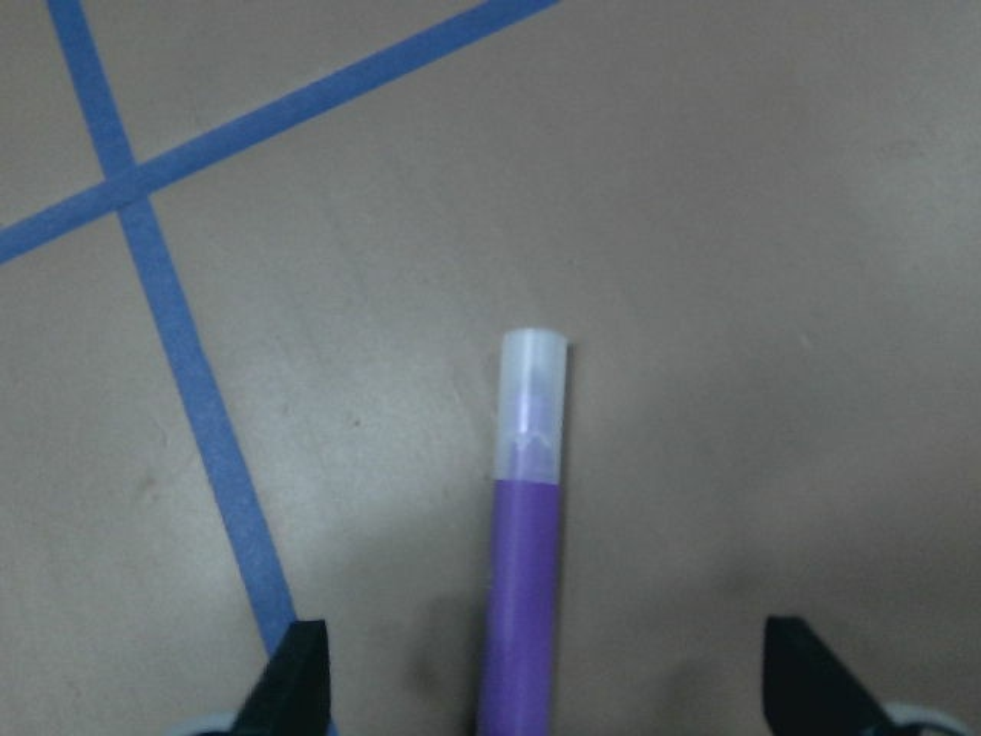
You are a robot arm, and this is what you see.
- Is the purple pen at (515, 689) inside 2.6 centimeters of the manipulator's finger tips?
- yes
